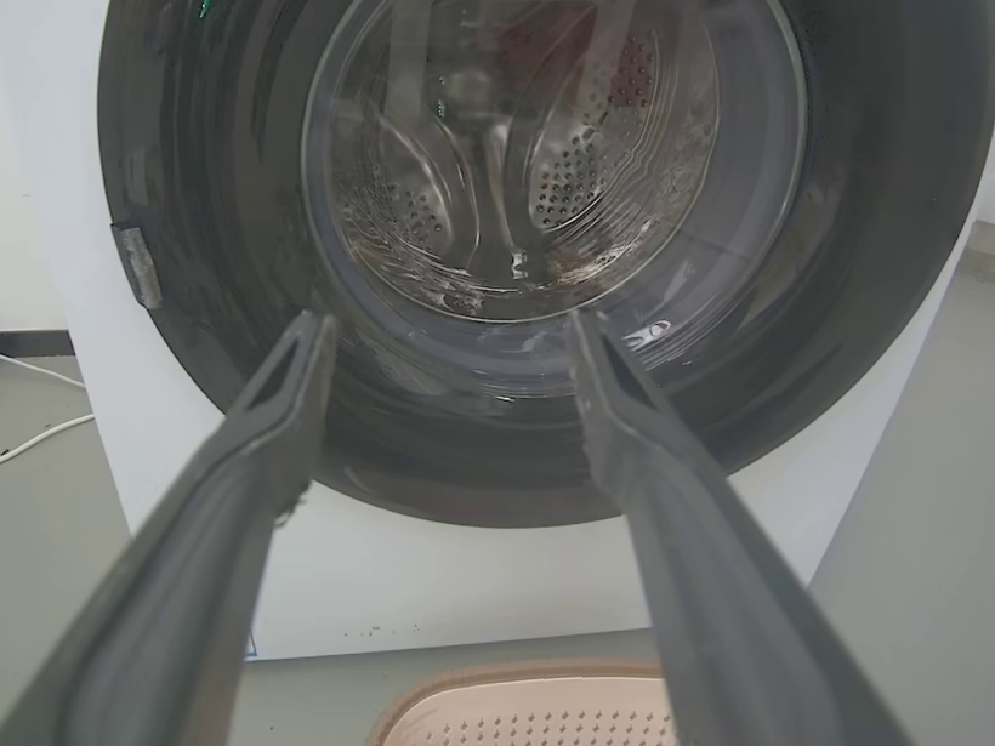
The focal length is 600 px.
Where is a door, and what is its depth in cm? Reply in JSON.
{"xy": [451, 324], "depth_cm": 44.1}
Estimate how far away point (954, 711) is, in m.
0.54
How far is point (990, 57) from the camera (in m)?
0.30
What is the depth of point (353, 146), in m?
0.36
